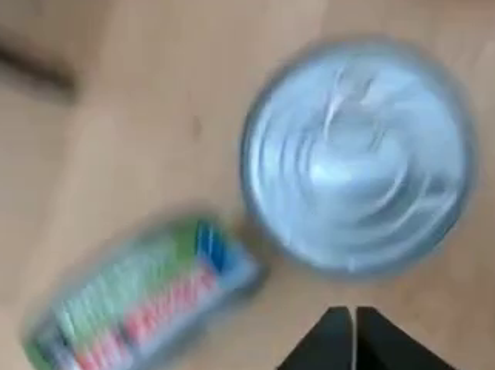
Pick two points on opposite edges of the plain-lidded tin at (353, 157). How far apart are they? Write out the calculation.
Actual span ≈ 8.4 cm
Edge pixels: (242, 157), (472, 157)
Span in the image = 472 - 242 = 230 px
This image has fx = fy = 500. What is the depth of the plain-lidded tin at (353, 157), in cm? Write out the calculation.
Depth = focal length × actual span / span in the image = 500 × 8.4 / 230 = 18.3 cm
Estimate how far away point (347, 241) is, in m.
0.185
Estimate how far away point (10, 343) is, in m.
0.247
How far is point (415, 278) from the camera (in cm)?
21.4
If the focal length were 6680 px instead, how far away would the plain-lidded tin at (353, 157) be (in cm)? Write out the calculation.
Depth = focal length × actual span / span in the image = 6680 × 8.4 / 230 = 244.0 cm
